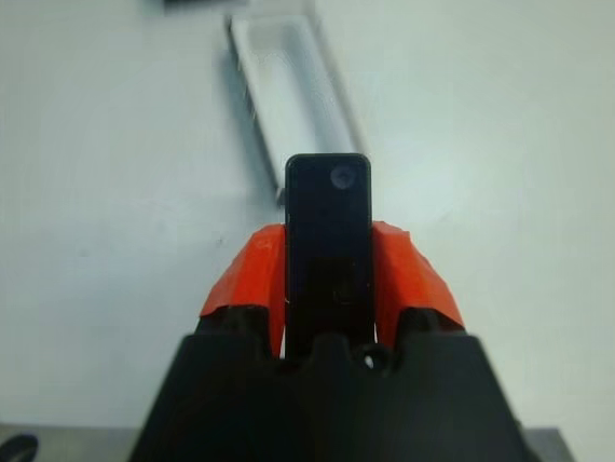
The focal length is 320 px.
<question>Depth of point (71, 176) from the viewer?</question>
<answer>172 mm</answer>
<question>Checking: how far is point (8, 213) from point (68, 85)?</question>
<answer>76 mm</answer>
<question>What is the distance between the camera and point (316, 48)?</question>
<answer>178 mm</answer>
